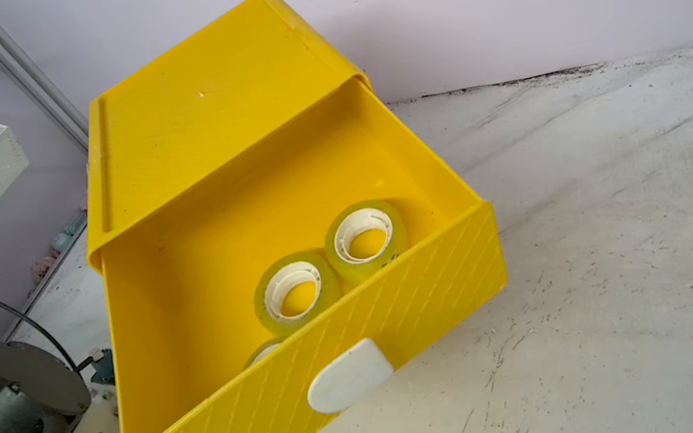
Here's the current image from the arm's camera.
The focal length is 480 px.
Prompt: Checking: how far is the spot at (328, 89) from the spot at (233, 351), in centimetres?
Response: About 15.3 centimetres, straight-line.

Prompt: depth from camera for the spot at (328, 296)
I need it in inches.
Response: Roughly 10.5 inches.

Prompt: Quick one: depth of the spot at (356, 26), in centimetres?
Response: It's roughly 57.4 centimetres from the lens.

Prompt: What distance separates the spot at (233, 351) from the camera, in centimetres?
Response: About 28.6 centimetres from the camera.

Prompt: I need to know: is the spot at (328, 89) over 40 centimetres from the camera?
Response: no

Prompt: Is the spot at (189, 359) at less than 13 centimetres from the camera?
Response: no

